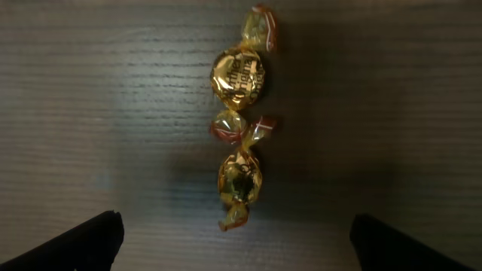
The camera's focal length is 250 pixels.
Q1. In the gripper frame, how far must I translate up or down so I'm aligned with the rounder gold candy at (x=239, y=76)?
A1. A correction of 4.9 centimetres up.

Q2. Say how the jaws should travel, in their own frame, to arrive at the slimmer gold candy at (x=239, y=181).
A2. 0.0 centimetres to the left, 0.6 centimetres up and 1.3 centimetres forward.

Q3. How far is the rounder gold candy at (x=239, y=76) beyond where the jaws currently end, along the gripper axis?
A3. The rounder gold candy at (x=239, y=76): 2.5 centimetres.

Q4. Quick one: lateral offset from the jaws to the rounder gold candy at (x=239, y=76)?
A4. My estimate is 0.1 centimetres to the left.

